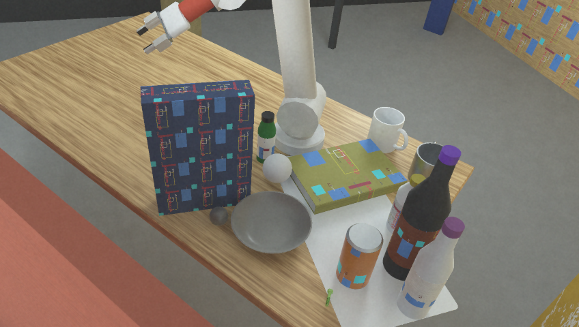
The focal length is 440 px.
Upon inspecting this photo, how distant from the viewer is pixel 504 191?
6.890 feet

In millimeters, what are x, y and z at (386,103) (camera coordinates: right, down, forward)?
(572, -355, 2584)

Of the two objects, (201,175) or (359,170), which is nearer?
(201,175)

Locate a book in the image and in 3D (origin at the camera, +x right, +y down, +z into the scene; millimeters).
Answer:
(344, 175), at (128, 28, 1026)

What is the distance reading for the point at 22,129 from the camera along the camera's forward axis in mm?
2116

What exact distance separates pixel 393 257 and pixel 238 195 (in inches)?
13.54

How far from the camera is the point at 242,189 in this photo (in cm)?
93.5

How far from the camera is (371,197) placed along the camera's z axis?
101.5 centimetres

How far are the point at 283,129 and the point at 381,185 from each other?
268 millimetres

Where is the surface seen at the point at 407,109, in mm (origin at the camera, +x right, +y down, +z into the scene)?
(689, -316, 2555)

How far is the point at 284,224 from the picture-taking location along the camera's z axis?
930mm

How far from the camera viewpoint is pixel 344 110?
4.191 feet

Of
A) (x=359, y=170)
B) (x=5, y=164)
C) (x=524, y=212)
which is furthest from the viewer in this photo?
(x=524, y=212)

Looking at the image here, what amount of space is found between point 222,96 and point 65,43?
36.66 inches

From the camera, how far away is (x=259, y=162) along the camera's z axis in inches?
42.32

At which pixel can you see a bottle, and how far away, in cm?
[430,271], 70.6 cm

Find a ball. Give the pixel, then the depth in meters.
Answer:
[277, 168], 0.980 meters

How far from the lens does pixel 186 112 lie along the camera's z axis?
2.523 feet

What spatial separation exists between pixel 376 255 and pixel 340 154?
0.364 meters

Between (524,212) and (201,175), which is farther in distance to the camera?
(524,212)
